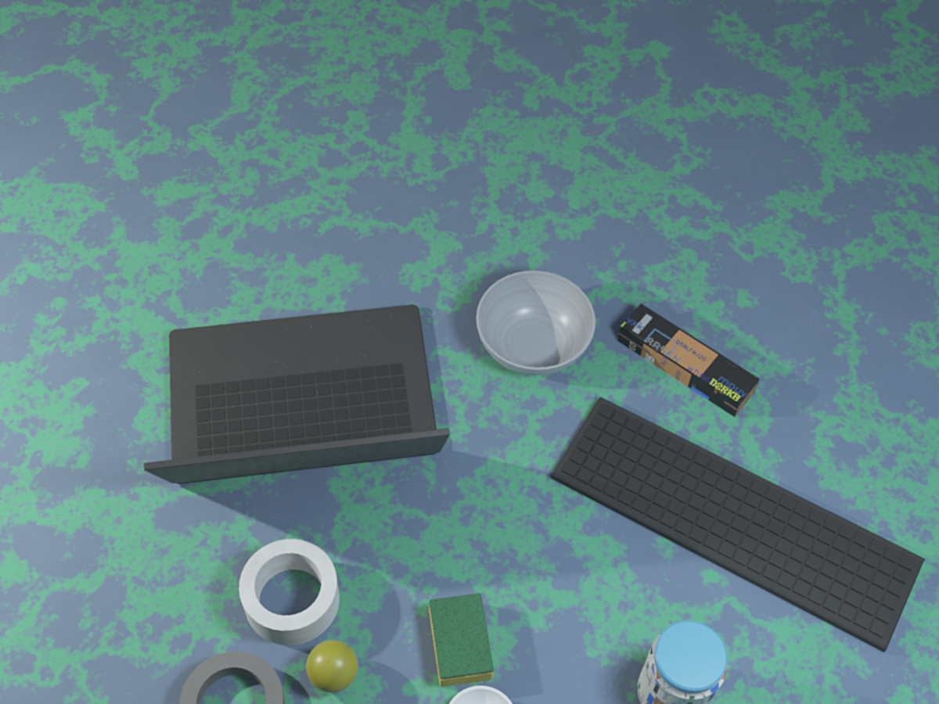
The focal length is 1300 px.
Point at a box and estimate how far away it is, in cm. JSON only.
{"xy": [688, 360], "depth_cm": 165.3}
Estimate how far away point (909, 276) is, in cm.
177.8
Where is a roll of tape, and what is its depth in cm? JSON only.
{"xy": [275, 564], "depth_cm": 150.5}
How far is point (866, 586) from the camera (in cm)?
151.6
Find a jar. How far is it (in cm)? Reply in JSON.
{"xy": [683, 666], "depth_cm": 134.8}
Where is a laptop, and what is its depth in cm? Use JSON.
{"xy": [298, 395], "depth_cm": 164.2}
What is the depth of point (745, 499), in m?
1.576
